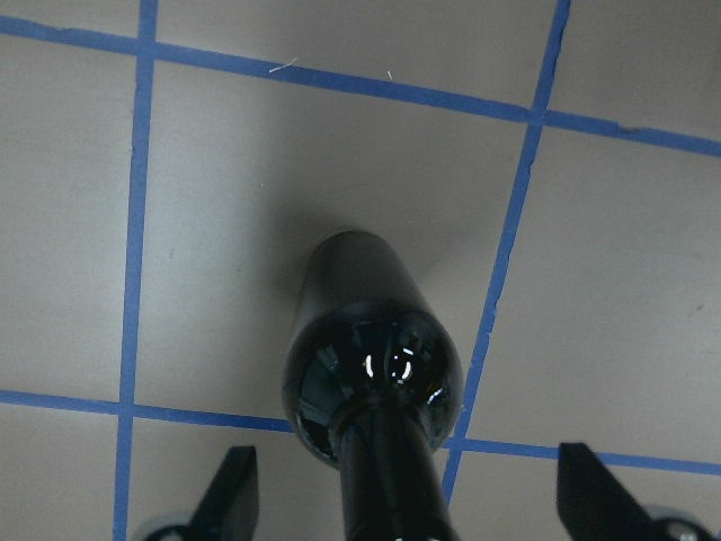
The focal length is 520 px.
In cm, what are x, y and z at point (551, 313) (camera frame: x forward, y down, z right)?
(36.8, 3.1, 13.1)

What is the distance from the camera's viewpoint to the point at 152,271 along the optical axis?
342 mm

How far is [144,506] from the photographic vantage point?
38.9cm

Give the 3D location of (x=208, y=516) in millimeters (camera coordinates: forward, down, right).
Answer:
(113, 53, -34)

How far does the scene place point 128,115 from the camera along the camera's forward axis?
1.033 feet

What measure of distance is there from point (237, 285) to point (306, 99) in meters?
0.128

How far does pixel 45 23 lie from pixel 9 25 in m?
0.020

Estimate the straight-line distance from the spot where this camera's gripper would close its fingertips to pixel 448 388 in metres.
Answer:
0.041

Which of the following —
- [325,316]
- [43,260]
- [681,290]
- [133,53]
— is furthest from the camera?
[681,290]

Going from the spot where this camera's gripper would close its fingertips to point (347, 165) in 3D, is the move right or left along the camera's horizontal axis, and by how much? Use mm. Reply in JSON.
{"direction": "left", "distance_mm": 23}

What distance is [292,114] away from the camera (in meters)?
0.321

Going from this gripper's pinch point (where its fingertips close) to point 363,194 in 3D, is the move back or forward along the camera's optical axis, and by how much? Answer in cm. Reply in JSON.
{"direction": "forward", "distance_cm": 17.6}

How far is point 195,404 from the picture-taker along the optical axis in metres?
0.369

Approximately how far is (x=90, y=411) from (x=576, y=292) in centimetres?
35.1

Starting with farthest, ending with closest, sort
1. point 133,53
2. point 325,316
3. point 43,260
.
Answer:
point 43,260, point 133,53, point 325,316

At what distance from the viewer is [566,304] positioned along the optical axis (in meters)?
0.367

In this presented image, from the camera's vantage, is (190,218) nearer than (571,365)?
Yes

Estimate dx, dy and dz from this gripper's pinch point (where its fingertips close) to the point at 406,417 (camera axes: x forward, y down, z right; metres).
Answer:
(0.002, -0.012, 0.001)

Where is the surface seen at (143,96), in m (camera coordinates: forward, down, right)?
(0.312, -0.104, -0.133)

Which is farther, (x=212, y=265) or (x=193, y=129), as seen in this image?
(x=212, y=265)

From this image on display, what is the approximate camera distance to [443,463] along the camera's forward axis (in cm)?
39.5

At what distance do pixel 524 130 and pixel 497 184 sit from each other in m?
0.037

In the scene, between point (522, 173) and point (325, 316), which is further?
point (522, 173)

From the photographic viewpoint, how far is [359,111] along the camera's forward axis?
32.2 cm

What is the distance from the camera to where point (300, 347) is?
19.8 cm

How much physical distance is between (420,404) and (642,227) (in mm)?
256

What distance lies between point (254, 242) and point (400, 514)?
0.809ft
